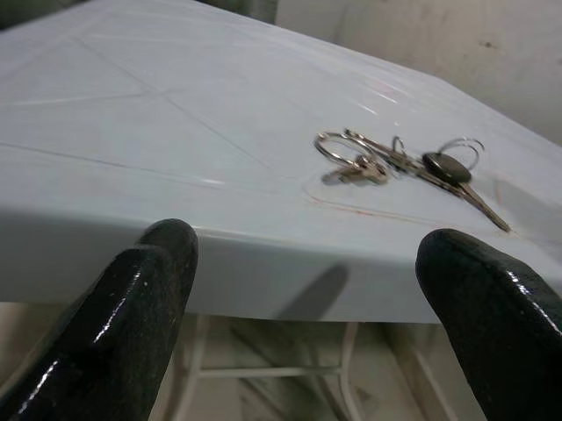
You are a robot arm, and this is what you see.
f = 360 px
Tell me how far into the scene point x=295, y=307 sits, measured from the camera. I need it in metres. ~0.15 metres.
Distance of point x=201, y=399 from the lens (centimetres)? ~79 centimetres.
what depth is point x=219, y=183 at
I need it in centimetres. ~16 centimetres.
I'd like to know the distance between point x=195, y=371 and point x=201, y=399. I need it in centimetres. ~14 centimetres.
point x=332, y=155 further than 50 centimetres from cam Nope.
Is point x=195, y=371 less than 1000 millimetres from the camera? Yep.
